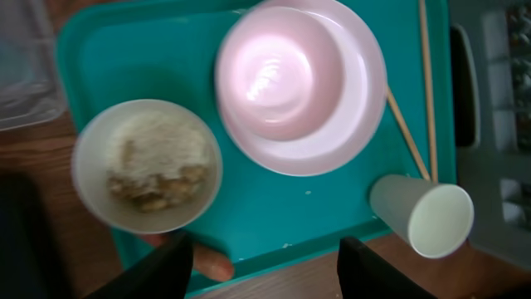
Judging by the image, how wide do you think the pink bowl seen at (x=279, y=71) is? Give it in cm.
About 12.0 cm.
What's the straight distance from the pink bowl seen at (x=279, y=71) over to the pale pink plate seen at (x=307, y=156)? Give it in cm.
About 9.9 cm.
